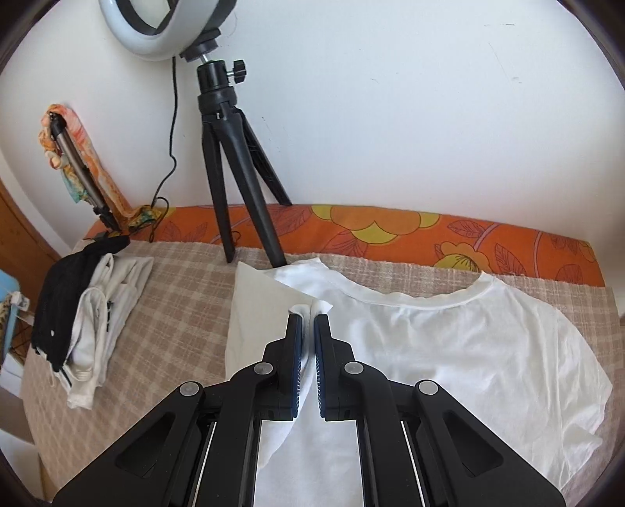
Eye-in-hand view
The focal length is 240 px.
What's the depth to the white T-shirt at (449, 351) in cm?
16.2
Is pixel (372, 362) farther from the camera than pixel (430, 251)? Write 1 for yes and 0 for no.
0
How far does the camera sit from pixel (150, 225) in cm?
36.8
